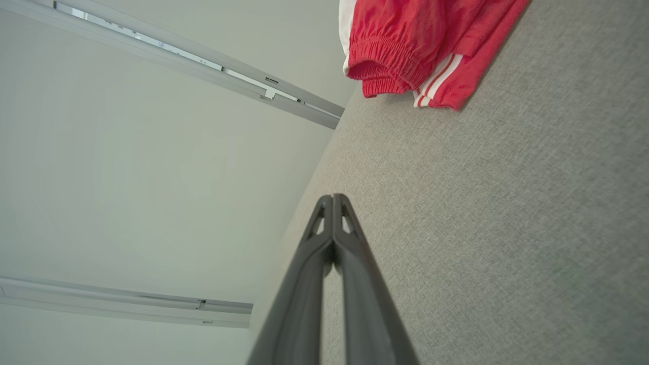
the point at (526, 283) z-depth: 13.5cm
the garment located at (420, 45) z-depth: 18.8cm
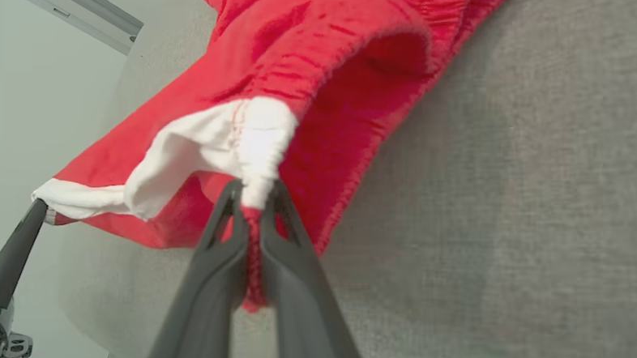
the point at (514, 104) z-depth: 15.9cm
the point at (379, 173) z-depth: 18.6cm
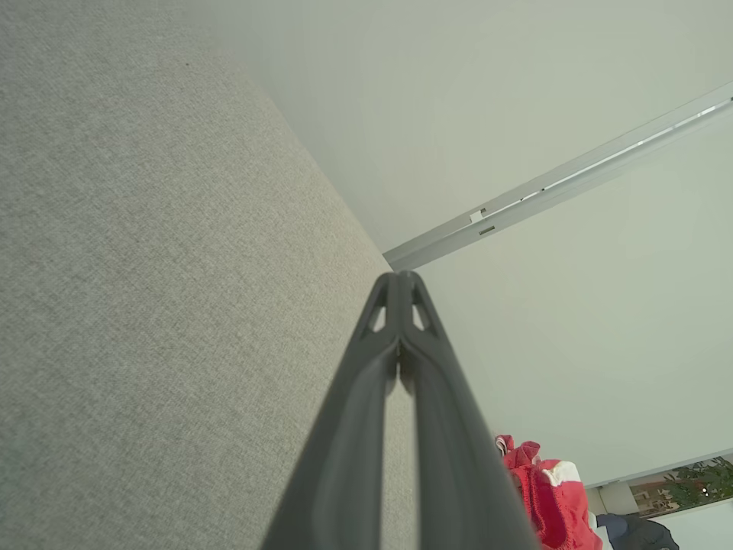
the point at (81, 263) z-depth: 16.9cm
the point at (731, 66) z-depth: 55.1cm
